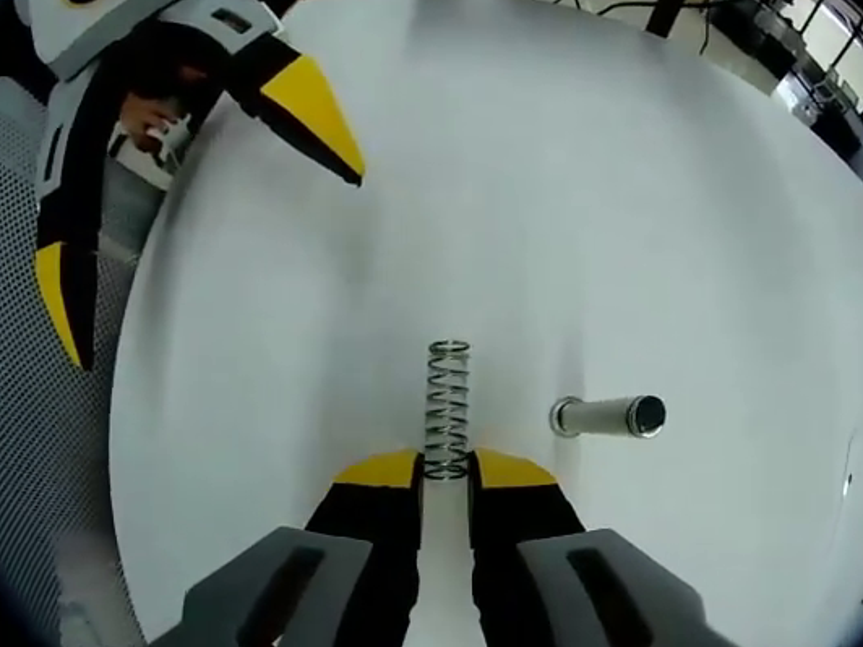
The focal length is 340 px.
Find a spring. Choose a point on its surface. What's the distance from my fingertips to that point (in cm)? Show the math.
Where the fingertips would meet: pixel (444, 459), depth: about 12.5 cm
Spring: pixel (446, 354), depth: about 12.6 cm
Forward = object depth - fingertip depth = 12.6 - 12.5 = 0.1 cm
Right of the fingertips: about 0.1 cm
Down from the fingertips: about -4.3 cm
Distance = sqrt(forward^2 + right^2 + down^2) = sqrt(0.1^2 + 0.1^2 + (-4.3)^2) = 4.3 cm
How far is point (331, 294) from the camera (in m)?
0.140
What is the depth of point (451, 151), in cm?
16.5
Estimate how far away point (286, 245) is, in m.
0.148
